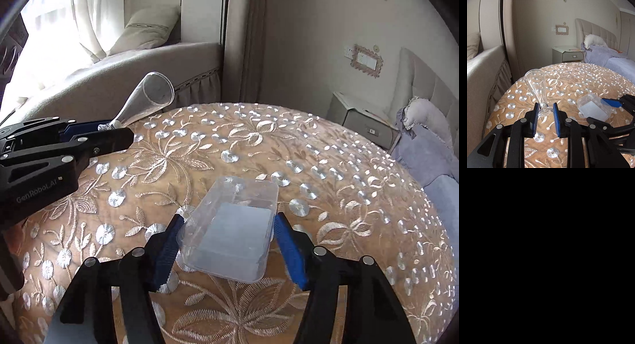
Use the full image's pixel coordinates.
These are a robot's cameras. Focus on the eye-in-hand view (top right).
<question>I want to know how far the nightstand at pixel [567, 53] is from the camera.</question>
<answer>1104mm</answer>
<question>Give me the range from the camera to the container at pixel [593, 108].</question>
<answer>183mm</answer>
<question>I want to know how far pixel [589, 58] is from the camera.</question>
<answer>1164mm</answer>
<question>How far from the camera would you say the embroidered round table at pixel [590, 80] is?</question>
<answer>325mm</answer>
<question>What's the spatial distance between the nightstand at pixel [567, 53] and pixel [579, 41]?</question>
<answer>508mm</answer>
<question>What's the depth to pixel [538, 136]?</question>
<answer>146mm</answer>
